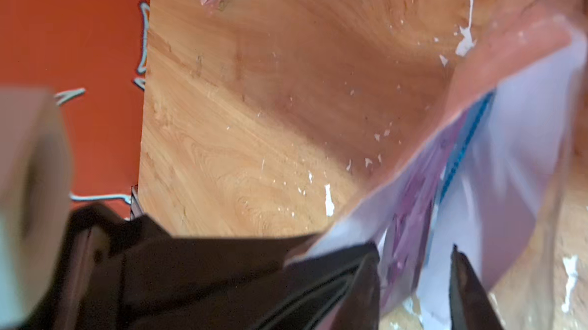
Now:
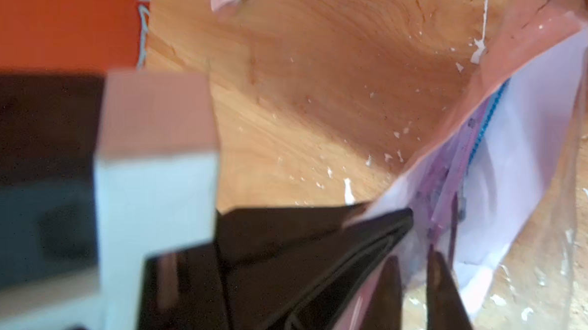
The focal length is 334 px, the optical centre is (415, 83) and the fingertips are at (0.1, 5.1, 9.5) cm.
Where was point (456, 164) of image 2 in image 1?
[428, 189]
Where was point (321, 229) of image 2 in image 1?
[255, 268]
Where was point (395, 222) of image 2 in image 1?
[352, 259]
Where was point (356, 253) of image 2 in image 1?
[299, 298]
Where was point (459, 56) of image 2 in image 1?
[443, 47]
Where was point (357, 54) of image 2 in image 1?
[337, 47]
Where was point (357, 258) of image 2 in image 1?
[300, 303]
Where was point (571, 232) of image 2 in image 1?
[572, 260]
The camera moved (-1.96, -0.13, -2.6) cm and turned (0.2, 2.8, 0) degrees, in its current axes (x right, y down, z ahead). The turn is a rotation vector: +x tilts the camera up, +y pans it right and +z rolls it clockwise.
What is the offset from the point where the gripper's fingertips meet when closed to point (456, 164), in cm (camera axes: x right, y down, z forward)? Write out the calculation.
Same point in image 1: (428, 189)
Lens distortion: small
With the camera's turn undone = (428, 189) rotated by (-0.2, -2.8, 0) degrees = (412, 190)
Disparity in x = 412 - 456 = -44 px
Pixels from centre = 412 - 415 = -3 px
Depth = (focal length * move right - pixels from centre * move ahead) / disparity = (334 * (-1.96) - (-3) * (-2.6)) / (-44) = (-654.64 - 7.8) / (-44) = -662.44 / (-44) = 15.1 cm
Right of the camera ~ 1.9 cm
Down from the camera ~ 3.5 cm
Offset = (right, down, depth) - fingertips = (1.9, 3.5, 15.1) - (0.1, 5.1, 9.5) = (1.8, -1.6, 5.6) cm
Between the fingers? no
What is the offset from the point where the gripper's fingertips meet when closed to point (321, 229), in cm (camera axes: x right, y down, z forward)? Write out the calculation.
Same point in image 1: (255, 268)
Lens distortion: small
With the camera's turn undone = (255, 268) rotated by (-0.2, -2.8, 0) degrees = (234, 274)
Disparity in x = 234 - 321 = -87 px
Pixels from centre = 234 - 415 = -181 px
Depth = (focal length * move right - pixels from centre * move ahead) / disparity = (334 * (-1.96) - (-181) * (-2.6)) / (-87) = (-654.64 - 470.6) / (-87) = -1125.24 / (-87) = 12.9 cm
Right of the camera ~ -3.7 cm
Down from the camera ~ 5.3 cm
Offset = (right, down, depth) - fingertips = (-3.7, 5.3, 12.9) - (0.1, 5.1, 9.5) = (-3.8, 0.2, 3.4) cm
Between the fingers? no
